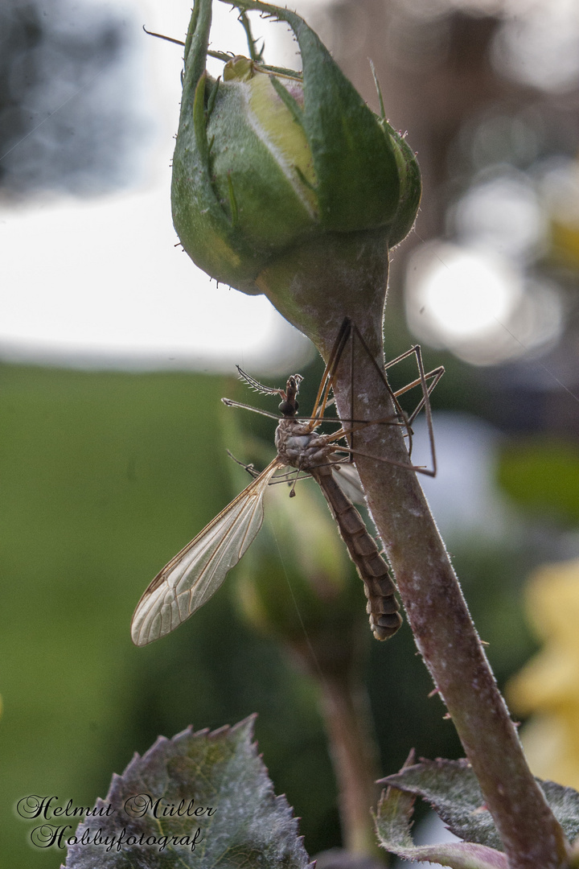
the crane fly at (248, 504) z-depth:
9 cm
